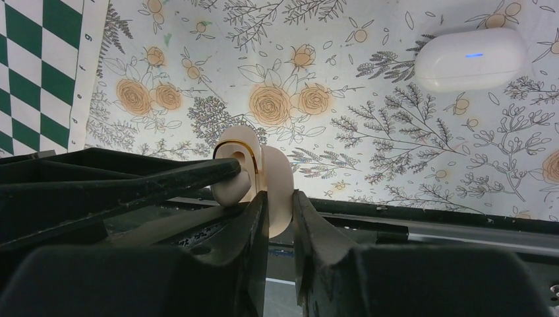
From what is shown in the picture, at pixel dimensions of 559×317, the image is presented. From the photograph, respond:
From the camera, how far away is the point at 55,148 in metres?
0.368

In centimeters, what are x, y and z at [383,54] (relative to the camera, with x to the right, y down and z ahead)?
(7.9, -8.4, 22.1)

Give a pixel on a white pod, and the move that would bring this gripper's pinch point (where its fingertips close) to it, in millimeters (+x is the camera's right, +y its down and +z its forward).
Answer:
(471, 59), offset (127, -86, 39)

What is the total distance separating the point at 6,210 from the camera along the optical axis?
8.0cm

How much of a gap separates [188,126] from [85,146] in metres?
0.158

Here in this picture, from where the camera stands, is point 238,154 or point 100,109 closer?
point 238,154

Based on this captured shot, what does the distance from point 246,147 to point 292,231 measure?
0.238m

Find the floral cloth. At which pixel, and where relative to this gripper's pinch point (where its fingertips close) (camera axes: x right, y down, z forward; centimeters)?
[395, 133], offset (10.3, -4.4, 10.5)

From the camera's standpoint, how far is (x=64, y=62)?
29.0cm

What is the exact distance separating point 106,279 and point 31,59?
379 millimetres

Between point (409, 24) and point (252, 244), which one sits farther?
point (409, 24)

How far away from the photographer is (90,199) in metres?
0.092

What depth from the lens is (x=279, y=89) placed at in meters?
0.257

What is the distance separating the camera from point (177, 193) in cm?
10.7

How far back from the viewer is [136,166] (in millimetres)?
131

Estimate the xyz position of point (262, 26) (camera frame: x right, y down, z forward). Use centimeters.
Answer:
(-1.6, -10.9, 23.0)

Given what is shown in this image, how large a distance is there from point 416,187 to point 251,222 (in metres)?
0.233

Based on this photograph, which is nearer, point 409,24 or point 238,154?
point 238,154

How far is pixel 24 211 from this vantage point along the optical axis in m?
0.083
